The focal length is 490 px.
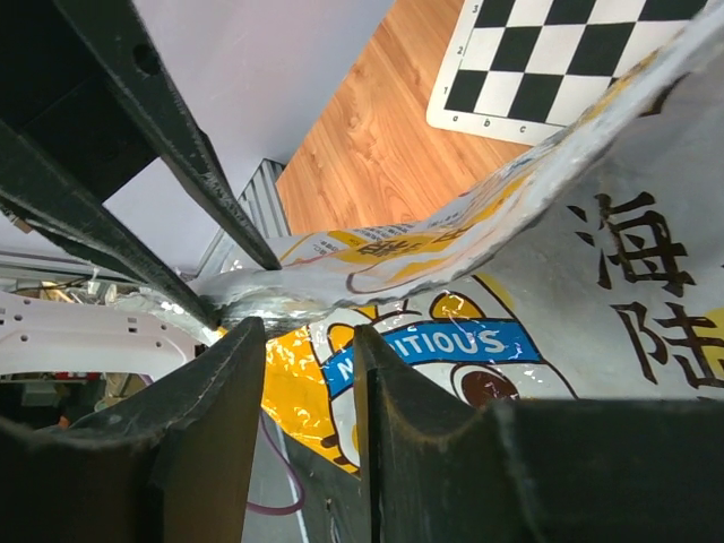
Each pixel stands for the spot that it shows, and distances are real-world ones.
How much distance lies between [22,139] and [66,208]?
23mm

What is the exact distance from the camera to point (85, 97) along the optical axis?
0.519ft

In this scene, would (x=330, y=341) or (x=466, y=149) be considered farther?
(x=466, y=149)

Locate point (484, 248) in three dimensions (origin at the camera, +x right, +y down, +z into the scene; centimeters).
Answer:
(2.7, -0.5, 11.1)

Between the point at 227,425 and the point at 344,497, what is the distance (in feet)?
1.487

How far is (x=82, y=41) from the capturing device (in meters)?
0.144

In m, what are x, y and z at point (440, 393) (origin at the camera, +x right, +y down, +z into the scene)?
(0.014, 0.022, 0.088)

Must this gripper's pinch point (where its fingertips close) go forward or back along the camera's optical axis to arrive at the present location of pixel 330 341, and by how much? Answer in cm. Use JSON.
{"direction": "forward", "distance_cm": 6.5}

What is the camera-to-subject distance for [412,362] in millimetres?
197

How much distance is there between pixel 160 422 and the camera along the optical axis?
7.1cm

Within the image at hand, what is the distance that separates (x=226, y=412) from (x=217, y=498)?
0.015 meters

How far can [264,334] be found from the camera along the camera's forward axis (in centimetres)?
14.6

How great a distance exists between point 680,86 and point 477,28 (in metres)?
0.410

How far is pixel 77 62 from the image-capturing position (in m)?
0.149

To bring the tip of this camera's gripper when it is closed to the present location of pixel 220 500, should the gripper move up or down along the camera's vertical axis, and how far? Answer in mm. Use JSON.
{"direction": "down", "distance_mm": 24}

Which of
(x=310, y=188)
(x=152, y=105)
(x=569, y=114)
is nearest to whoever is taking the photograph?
(x=152, y=105)

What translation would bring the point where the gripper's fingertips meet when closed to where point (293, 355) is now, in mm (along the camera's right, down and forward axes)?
(-15, 22, 75)

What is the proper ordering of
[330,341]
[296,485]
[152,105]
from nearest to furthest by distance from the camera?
1. [152,105]
2. [330,341]
3. [296,485]

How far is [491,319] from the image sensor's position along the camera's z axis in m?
0.167

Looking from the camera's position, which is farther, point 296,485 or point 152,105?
point 296,485

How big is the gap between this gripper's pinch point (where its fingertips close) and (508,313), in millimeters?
66

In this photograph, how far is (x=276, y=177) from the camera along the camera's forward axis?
73.0 centimetres

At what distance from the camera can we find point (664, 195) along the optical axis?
100mm

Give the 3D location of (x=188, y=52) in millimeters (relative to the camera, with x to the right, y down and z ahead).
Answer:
(-208, -262, 563)

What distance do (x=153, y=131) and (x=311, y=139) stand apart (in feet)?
1.673

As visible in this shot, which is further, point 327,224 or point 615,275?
point 327,224

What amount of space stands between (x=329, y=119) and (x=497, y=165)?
0.277 m
